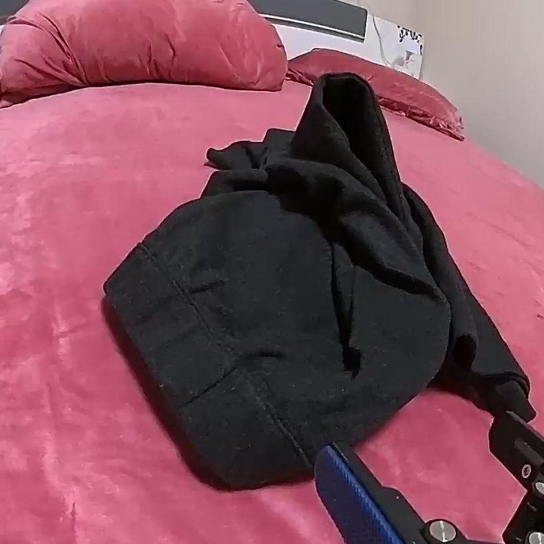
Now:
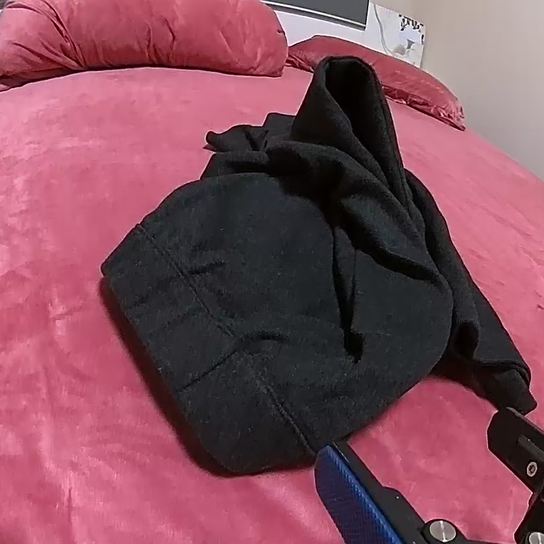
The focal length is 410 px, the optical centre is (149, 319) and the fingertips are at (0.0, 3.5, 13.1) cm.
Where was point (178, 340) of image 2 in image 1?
[179, 358]
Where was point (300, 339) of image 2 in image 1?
[298, 355]
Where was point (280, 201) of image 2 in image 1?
[279, 219]
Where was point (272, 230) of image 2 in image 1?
[271, 247]
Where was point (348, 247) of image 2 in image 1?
[346, 264]
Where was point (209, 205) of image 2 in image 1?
[208, 224]
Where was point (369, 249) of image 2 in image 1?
[367, 265]
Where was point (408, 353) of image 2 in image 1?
[405, 367]
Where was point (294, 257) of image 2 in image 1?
[292, 274]
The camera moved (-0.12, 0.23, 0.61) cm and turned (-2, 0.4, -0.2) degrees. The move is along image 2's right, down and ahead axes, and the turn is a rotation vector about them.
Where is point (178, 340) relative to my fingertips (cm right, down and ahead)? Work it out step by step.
Match in image 1: (179, 358)
Lens distortion: small
Corrected for the turn = (179, 358) rotated by (2, -0.4, 0.2) degrees = (176, 344)
Parallax in y = 344 - 340 = 4 px, too small to triangulate
Estimated depth ≈ 25.9 cm
Right of the camera = (x - centre x) × depth / focal length = (178 - 149) × 25.9 / 410 = 1.8 cm
Down from the camera = (y - centre y) × depth / focal length = (340 - 319) × 25.9 / 410 = 1.3 cm
Offset = (right, down, depth) - fingertips = (1.8, 1.3, 25.9) - (0.0, 3.5, 13.1) = (1.8, -2.2, 12.8) cm
Between the fingers? no
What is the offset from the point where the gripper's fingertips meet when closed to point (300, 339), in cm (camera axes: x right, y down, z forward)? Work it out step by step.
Match in image 1: (298, 355)
Lens distortion: small
Corrected for the turn = (298, 355) rotated by (2, -0.4, 0.2) degrees = (294, 341)
Parallax in x = 294 - 300 = -6 px, too small to triangulate
Estimated depth ≈ 24.5 cm
Right of the camera ≈ 9.5 cm
Down from the camera ≈ 1.2 cm
Offset = (right, down, depth) - fingertips = (9.5, 1.2, 24.5) - (0.0, 3.5, 13.1) = (9.5, -2.3, 11.4) cm
Between the fingers? no
